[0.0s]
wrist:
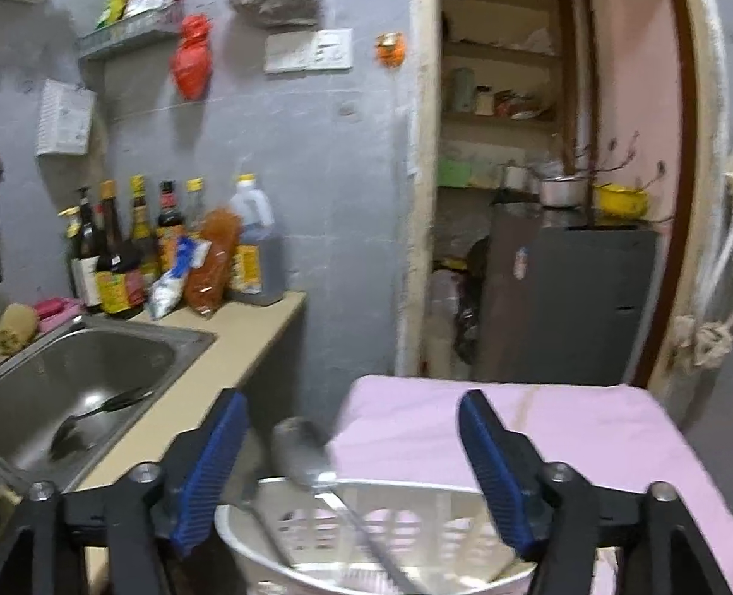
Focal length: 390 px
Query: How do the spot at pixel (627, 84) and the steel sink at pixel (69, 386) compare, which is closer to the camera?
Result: steel sink at pixel (69, 386)
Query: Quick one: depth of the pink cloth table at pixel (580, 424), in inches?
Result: 16.8
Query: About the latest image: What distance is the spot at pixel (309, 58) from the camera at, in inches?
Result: 25.6
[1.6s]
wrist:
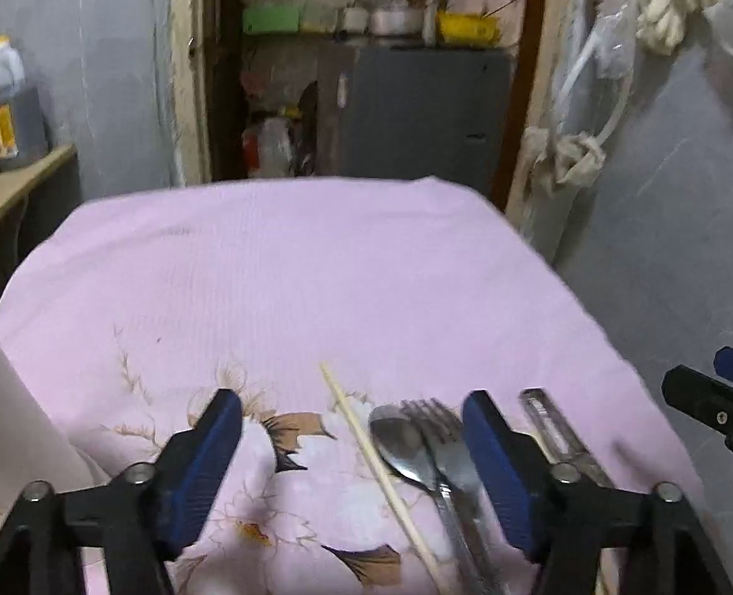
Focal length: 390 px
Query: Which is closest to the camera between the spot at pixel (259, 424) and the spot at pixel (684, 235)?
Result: spot at pixel (259, 424)
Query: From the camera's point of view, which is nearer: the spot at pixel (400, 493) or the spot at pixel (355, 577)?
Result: spot at pixel (355, 577)
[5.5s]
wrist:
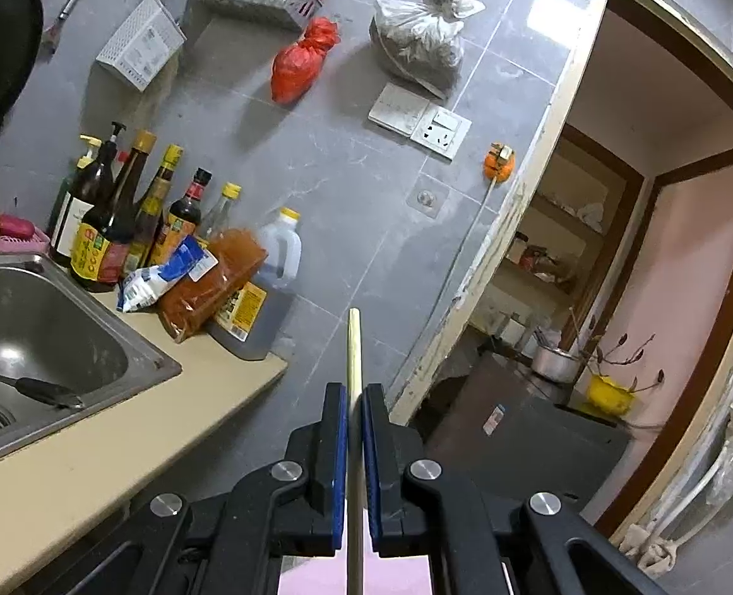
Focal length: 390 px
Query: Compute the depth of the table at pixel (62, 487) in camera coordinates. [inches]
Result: 8.1
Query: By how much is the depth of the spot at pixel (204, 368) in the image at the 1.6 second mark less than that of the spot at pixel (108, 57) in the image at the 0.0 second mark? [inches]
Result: 17.7
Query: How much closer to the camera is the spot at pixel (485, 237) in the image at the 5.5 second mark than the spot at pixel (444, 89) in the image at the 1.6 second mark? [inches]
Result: 12.6
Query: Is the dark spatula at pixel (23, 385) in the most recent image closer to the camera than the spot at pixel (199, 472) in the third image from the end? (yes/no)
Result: No.
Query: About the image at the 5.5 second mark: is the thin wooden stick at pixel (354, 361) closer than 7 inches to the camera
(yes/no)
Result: Yes.
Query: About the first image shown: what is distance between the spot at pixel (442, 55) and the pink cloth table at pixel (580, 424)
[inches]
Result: 77.6
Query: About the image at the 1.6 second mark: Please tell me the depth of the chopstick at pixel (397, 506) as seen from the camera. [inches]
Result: 6.0
